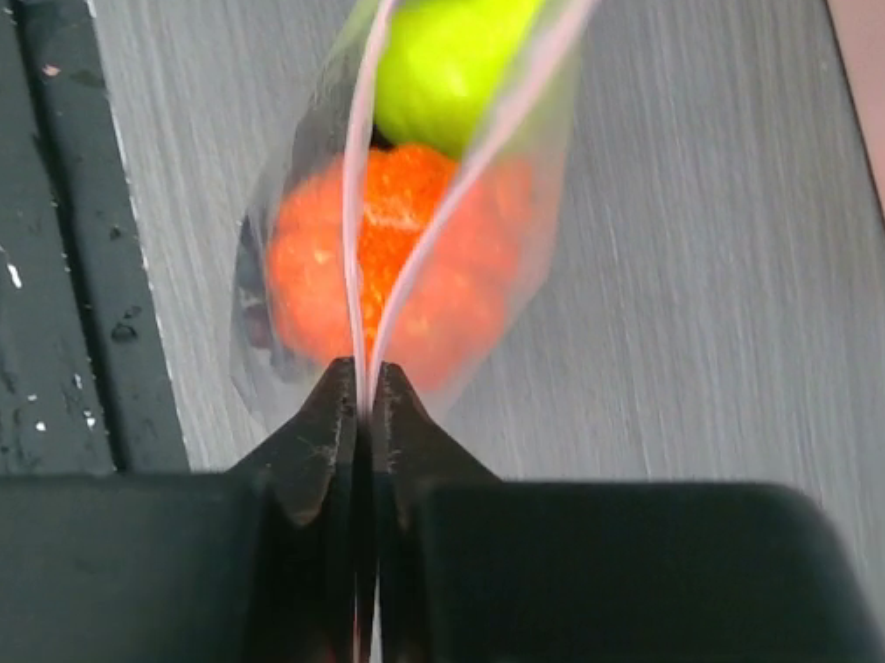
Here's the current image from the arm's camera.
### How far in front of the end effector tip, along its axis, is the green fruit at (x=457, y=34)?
11.1 centimetres

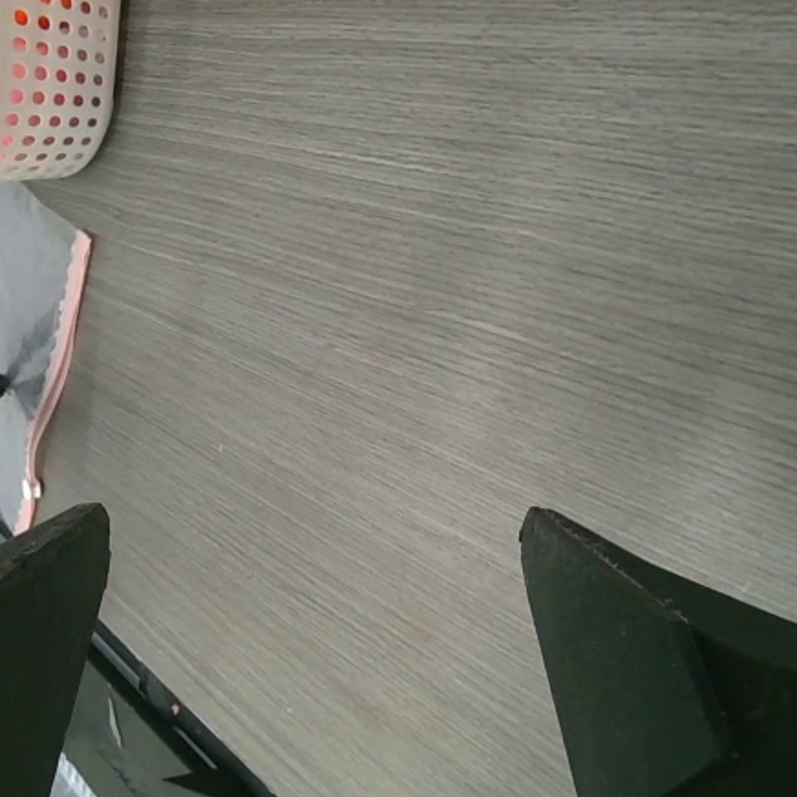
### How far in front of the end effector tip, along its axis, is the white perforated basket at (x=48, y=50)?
29.1 centimetres

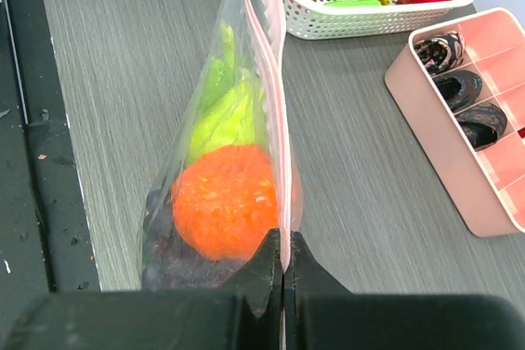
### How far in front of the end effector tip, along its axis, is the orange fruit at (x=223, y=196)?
5.0 centimetres

